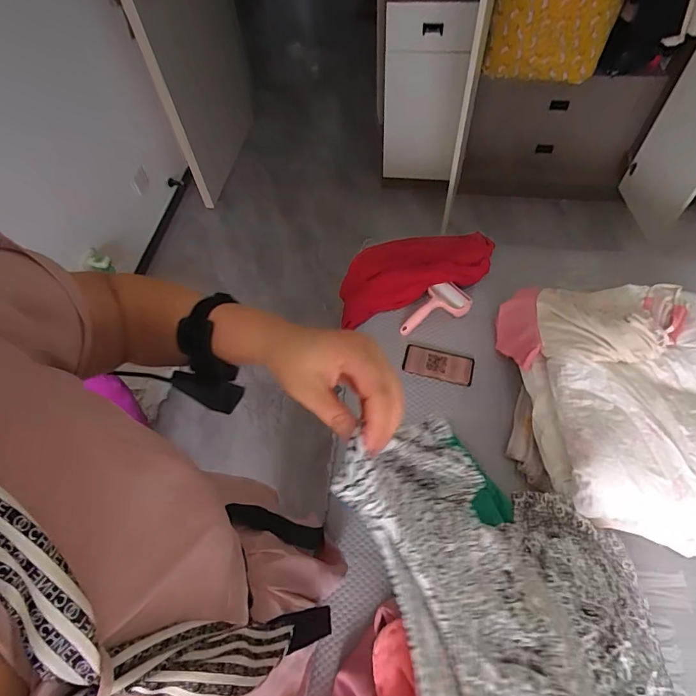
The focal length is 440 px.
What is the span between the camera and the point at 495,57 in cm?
136.7

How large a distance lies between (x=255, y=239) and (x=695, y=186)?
1631 mm

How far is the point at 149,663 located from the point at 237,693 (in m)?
0.075

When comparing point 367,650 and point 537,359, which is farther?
point 537,359

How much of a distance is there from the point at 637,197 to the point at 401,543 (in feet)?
6.214

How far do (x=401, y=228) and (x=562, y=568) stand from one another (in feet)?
4.798

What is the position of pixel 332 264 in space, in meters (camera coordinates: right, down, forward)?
(-0.067, -0.361, 1.908)

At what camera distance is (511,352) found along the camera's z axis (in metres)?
0.958

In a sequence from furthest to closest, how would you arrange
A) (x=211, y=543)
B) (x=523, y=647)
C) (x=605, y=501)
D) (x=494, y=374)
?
(x=494, y=374)
(x=605, y=501)
(x=523, y=647)
(x=211, y=543)

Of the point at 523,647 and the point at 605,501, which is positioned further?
the point at 605,501

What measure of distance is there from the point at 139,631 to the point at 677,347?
959mm

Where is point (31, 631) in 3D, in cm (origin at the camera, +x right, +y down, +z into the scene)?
(-12.5, 11.2, 17.5)

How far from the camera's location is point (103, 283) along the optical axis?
0.411 metres

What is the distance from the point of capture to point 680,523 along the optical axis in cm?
75.1

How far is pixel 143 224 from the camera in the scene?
1898 mm

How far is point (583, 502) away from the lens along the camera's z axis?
2.350 ft

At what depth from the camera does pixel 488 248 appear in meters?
1.114

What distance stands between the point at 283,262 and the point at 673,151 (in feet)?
4.901

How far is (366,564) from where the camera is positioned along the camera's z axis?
815 millimetres

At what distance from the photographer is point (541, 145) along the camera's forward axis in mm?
1681

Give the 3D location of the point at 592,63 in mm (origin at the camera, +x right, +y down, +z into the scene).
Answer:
(792, -923, 1438)

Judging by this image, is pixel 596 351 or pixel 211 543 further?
pixel 596 351

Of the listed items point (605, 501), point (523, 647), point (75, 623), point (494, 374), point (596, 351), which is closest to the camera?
point (75, 623)
